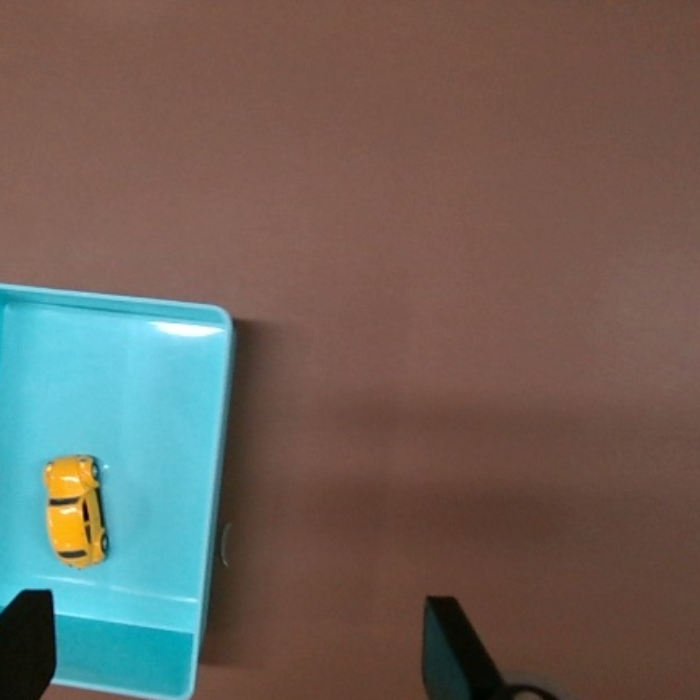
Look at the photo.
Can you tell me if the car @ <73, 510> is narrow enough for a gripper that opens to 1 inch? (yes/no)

no

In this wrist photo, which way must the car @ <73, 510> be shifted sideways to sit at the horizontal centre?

right

